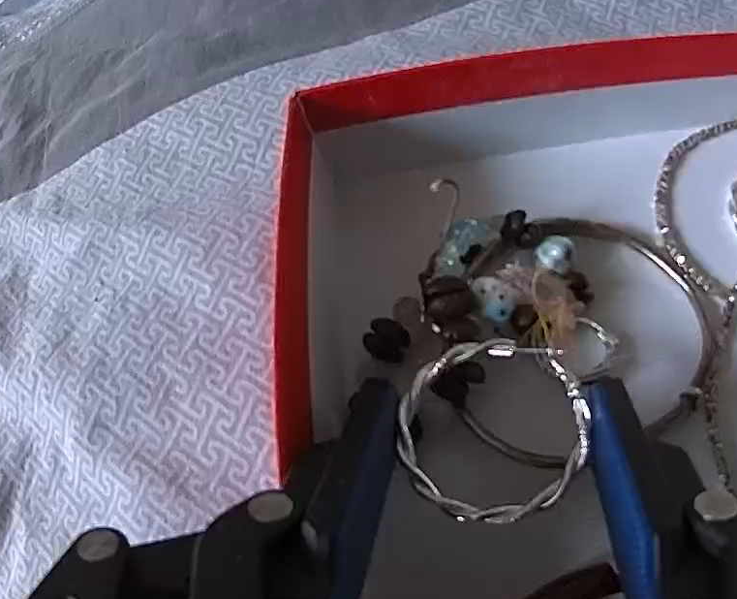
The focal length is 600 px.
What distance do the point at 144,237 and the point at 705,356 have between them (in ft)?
0.559

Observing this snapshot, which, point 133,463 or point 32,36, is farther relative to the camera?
point 32,36

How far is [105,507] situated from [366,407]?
90 mm

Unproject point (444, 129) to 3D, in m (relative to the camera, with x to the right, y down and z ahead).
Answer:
(0.021, -0.048, 0.162)

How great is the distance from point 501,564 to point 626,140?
0.417 feet

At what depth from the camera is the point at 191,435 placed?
15.0 centimetres

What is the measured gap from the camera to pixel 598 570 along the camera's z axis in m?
0.109

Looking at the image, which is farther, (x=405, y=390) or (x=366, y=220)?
(x=366, y=220)

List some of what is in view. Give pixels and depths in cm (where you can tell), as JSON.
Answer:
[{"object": "red box", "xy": [599, 67], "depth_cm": 14.5}, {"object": "twisted silver bangle", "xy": [498, 508]}]

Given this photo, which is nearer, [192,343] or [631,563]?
[631,563]

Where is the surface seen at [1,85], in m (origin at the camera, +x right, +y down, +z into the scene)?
(-0.214, -0.109, 0.274)

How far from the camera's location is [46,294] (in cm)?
18.7

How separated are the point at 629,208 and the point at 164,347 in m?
0.139

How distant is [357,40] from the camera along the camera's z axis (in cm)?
21.1

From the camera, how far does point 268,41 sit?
0.224 m

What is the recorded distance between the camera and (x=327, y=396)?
13.3cm

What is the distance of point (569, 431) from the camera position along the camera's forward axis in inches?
5.16

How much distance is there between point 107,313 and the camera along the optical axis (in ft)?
0.576
